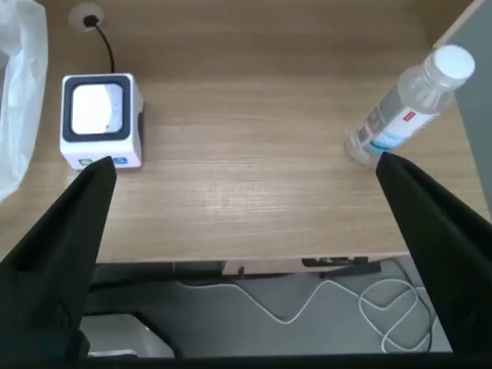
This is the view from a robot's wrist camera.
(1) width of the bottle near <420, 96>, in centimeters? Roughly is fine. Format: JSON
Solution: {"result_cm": 5}
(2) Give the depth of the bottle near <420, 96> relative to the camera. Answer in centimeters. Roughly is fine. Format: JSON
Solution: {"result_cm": 33}
